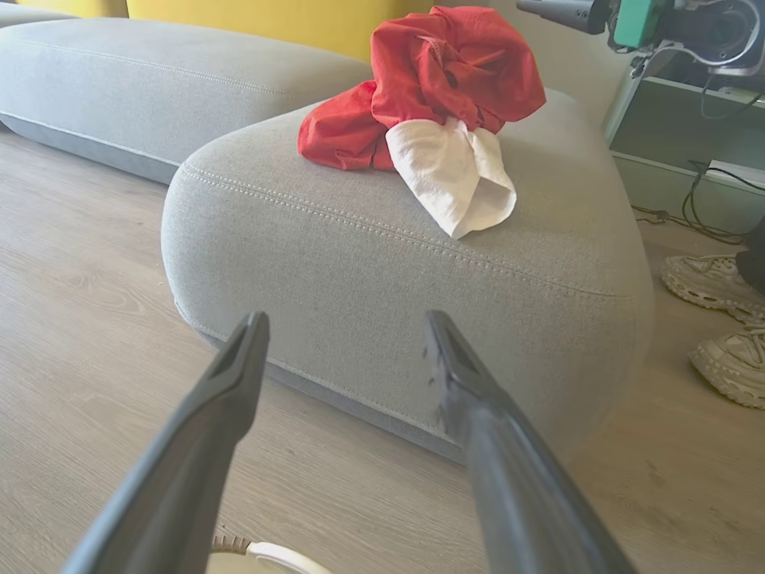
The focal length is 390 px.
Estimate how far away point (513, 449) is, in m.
0.067
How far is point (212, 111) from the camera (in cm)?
87.2
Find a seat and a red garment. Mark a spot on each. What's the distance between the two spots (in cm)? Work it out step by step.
Seat: at (391, 264), depth ≈ 38.0 cm
Red garment: at (439, 72), depth ≈ 38.1 cm
Offset in the image plane ≈ 19.5 cm
Depth offset = 38.1 − 38.0 = 0.1 cm
Straight-line distance = √(offset in the image plane² + depth offset²) = √(19.5² + 0.1²) = 19.5 cm
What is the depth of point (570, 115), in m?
0.719
